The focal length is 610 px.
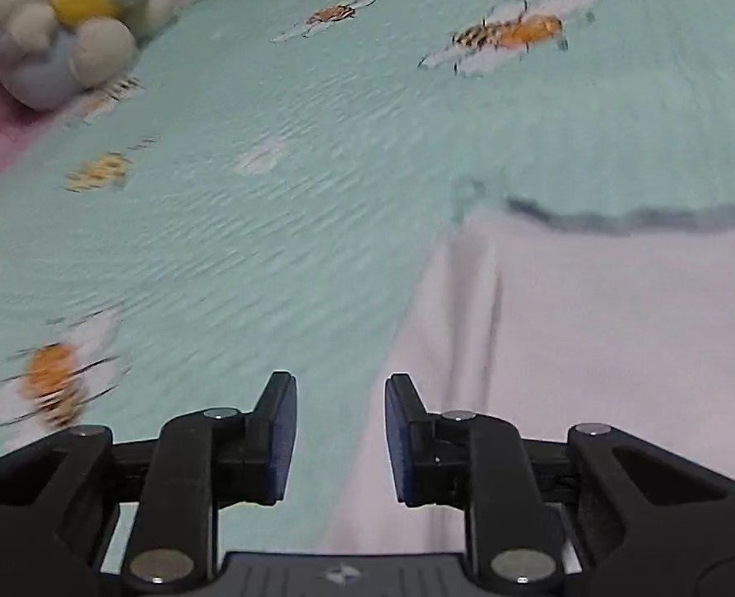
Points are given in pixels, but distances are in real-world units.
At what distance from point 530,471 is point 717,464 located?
15.3 cm

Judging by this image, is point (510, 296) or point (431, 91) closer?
point (510, 296)

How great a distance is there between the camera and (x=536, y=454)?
95mm

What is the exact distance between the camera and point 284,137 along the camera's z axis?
1.705 feet

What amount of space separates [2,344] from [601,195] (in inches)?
18.41

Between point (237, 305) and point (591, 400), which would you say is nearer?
point (591, 400)

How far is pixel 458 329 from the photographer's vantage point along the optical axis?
0.288m

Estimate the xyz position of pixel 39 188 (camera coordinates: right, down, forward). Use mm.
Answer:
(-421, -135, 703)

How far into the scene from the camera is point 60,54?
0.936m

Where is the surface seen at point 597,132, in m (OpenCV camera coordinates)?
(0.145, -0.101, 0.356)

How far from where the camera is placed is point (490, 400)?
253 millimetres

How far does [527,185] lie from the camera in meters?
0.347

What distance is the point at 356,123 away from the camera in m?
0.485

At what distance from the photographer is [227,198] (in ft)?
1.570

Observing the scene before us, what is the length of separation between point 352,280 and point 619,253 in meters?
0.150

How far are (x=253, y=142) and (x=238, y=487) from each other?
48.1cm

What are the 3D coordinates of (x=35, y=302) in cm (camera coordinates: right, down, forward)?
(-28.9, 0.9, 48.3)

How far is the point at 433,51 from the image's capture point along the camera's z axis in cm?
53.6

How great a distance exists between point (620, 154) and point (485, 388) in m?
0.173

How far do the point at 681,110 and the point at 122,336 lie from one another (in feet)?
1.307

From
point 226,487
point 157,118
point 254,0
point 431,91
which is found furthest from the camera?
point 254,0

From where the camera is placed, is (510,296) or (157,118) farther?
(157,118)

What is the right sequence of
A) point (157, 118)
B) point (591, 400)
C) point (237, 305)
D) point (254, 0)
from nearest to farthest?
point (591, 400)
point (237, 305)
point (157, 118)
point (254, 0)
